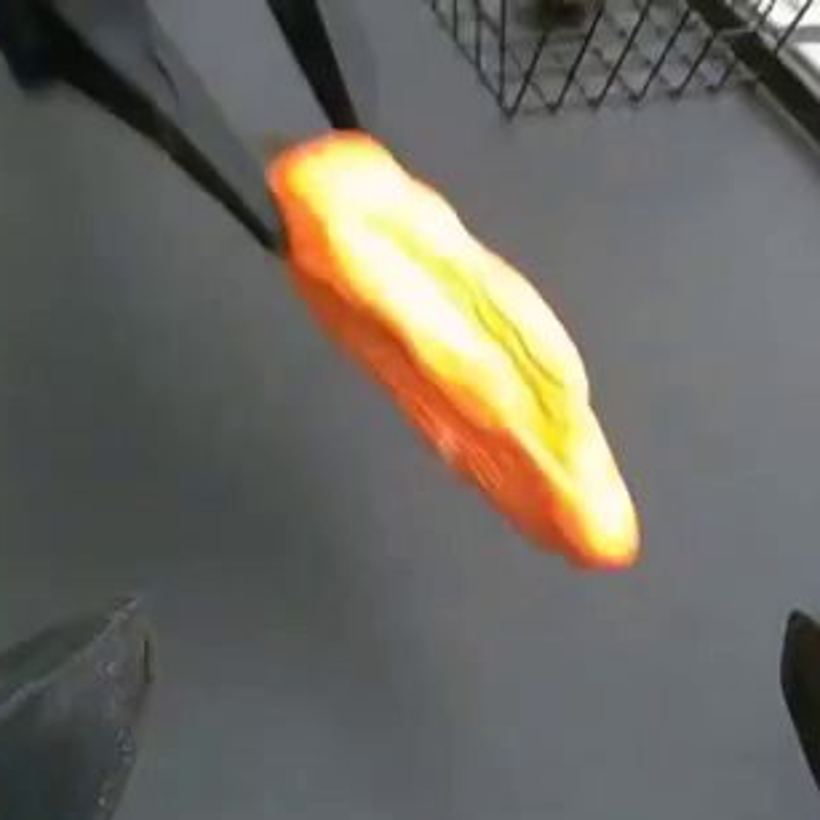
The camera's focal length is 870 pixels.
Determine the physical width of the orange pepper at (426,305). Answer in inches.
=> 1.4
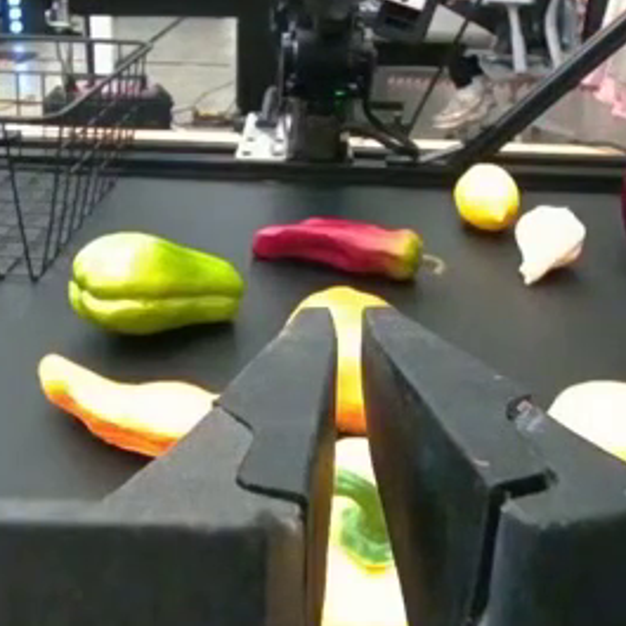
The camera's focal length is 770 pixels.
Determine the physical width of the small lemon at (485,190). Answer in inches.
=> 2.0
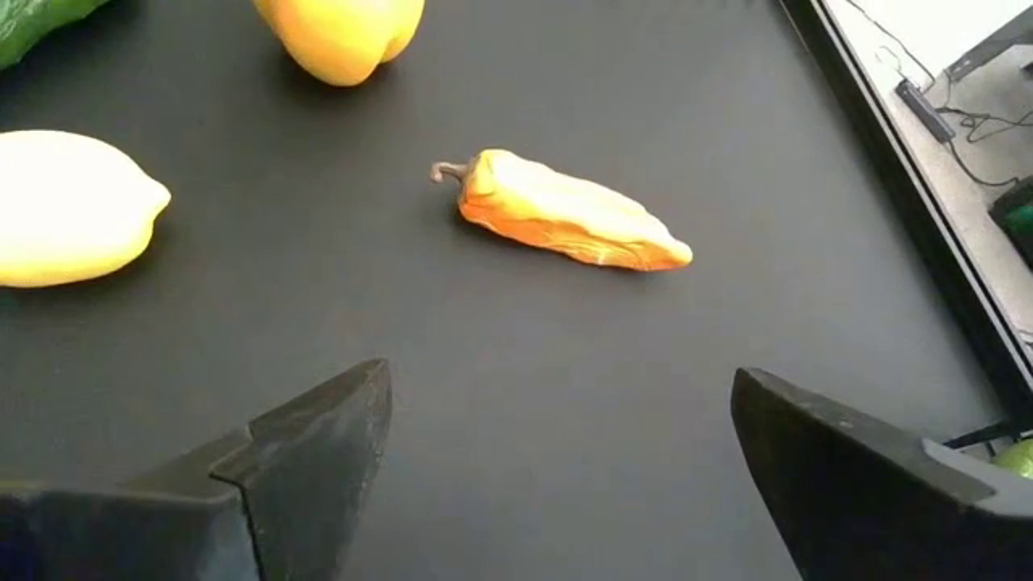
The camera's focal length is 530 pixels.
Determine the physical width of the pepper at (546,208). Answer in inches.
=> 1.5
